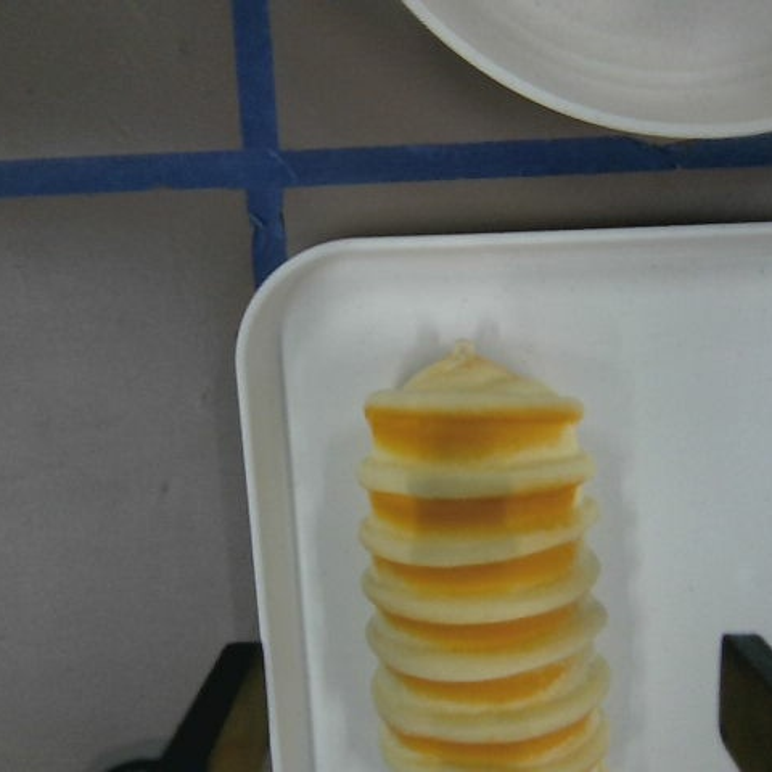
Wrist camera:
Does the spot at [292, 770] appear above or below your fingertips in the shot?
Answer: Below.
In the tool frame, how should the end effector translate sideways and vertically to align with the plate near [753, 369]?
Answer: Right 8.3 centimeters, up 5.8 centimeters.
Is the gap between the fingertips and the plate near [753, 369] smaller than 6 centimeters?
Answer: No.
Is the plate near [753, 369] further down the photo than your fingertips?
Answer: No.
